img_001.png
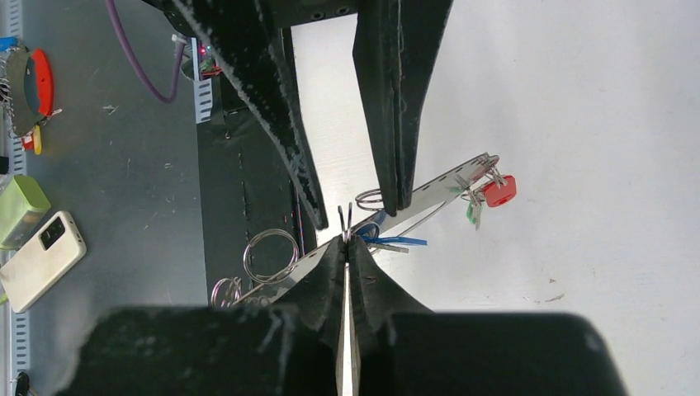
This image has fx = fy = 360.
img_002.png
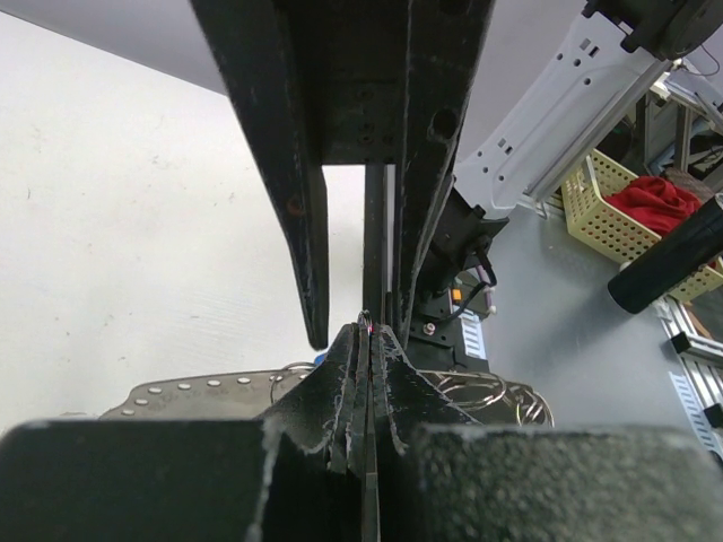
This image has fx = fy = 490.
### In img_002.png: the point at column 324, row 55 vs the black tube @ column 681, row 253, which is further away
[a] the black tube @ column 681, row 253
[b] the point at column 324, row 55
a

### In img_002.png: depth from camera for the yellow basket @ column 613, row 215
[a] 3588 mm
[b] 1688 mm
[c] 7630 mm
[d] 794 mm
d

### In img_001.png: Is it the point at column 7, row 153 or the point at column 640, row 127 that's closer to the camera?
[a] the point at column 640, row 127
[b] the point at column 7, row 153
a

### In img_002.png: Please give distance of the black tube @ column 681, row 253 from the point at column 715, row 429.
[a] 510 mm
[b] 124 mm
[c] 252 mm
c

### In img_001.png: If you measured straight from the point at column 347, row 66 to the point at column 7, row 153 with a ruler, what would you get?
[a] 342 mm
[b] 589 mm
b

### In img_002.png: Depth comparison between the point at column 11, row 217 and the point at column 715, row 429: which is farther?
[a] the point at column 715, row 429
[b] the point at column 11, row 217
a

